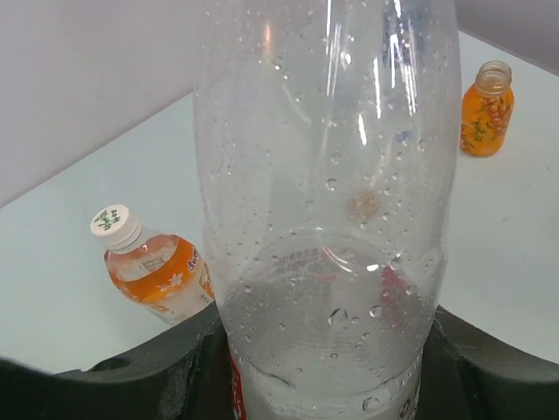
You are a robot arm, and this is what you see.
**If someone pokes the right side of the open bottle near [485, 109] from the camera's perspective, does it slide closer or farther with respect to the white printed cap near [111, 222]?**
Closer.

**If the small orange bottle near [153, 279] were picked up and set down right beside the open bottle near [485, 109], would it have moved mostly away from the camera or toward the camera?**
Away from the camera.

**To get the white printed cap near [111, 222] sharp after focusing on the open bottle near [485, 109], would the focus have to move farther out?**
No.

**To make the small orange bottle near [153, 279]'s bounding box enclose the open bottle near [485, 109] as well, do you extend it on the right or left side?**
Right.

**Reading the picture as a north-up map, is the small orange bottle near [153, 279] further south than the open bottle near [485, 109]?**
Yes.

